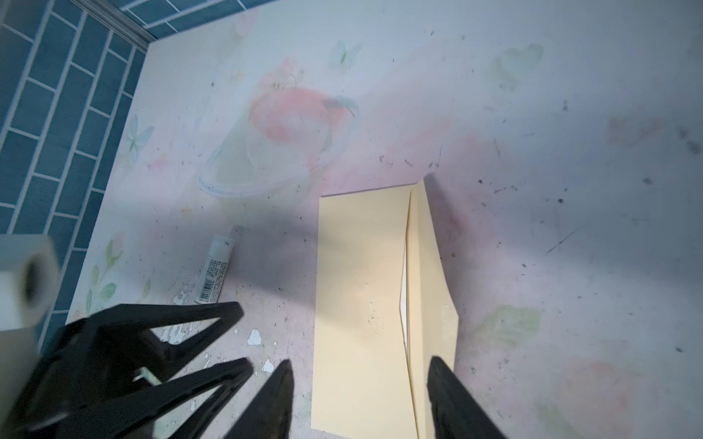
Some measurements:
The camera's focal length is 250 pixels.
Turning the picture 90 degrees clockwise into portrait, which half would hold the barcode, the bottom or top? top
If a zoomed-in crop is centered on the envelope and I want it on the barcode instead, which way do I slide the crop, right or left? left
